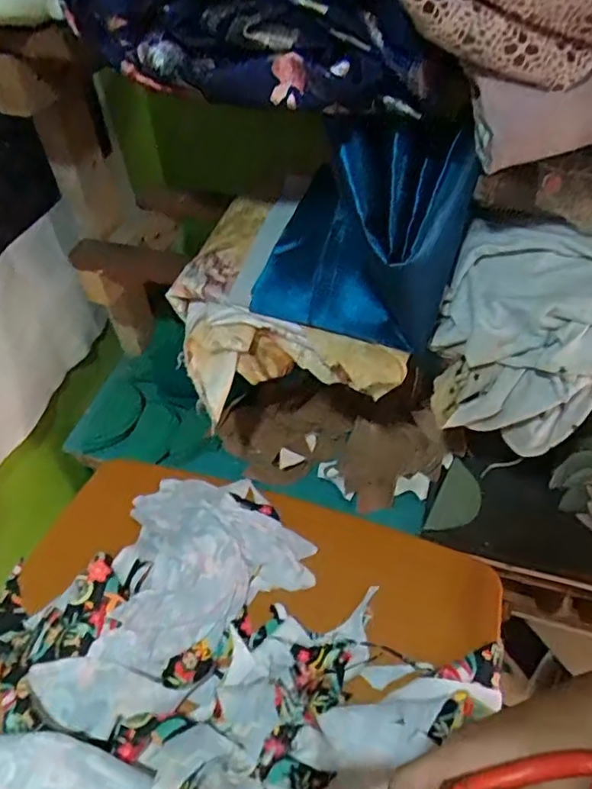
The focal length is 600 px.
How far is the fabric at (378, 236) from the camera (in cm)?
53.8
